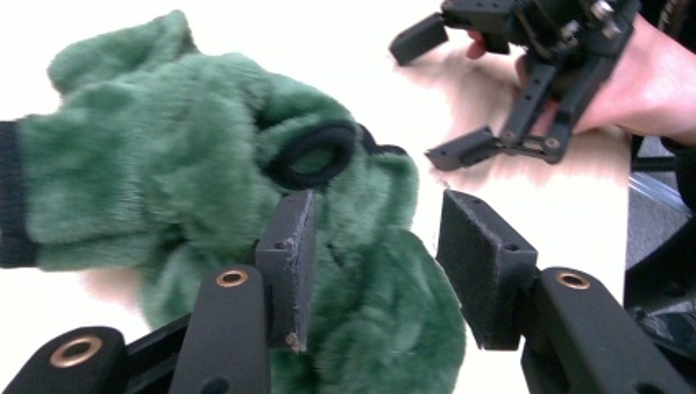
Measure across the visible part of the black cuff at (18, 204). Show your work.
Real size ≈ 4.3 cm
Edges: (18, 146), (18, 266)
Apparent size = 266 − 146 = 120 px
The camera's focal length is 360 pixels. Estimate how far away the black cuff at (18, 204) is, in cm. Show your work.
Distance from the camera = focal length × real size ÷ apparent size = 360 × 4.3 ÷ 120 = 12.9 cm
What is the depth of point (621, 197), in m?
0.26
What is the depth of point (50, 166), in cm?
12.7
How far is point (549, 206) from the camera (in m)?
0.24
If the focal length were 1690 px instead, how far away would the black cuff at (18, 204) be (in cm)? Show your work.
Distance from the camera = focal length × real size ÷ apparent size = 1690 × 4.3 ÷ 120 = 60.6 cm
